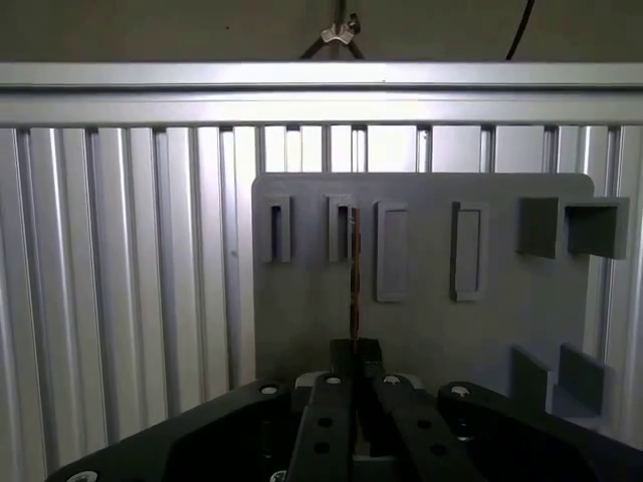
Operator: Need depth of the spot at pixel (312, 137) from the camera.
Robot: 0.238 m
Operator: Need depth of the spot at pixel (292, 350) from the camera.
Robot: 0.242 m
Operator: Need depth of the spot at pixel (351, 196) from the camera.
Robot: 0.225 m
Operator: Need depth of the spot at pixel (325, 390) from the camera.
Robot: 0.113 m
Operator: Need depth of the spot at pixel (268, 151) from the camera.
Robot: 0.238 m
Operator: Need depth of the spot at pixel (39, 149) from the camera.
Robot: 0.234 m
